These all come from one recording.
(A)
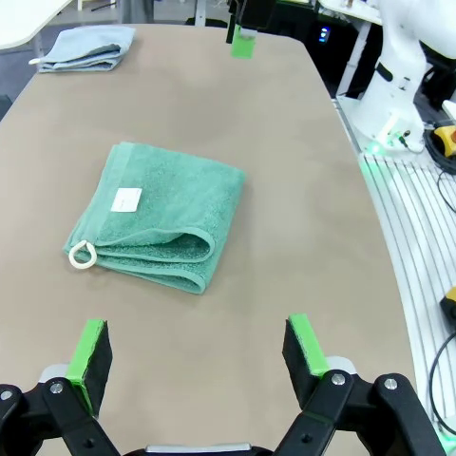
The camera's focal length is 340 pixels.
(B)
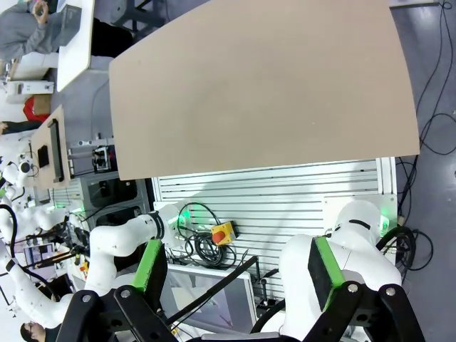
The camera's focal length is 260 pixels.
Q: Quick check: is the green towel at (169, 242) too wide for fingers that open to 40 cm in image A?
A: no
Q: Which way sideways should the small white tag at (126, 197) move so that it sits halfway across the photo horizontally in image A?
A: right
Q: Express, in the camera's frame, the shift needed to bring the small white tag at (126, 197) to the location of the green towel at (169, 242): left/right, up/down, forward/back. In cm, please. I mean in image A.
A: right by 5.2 cm / down by 5.2 cm / back by 2.4 cm
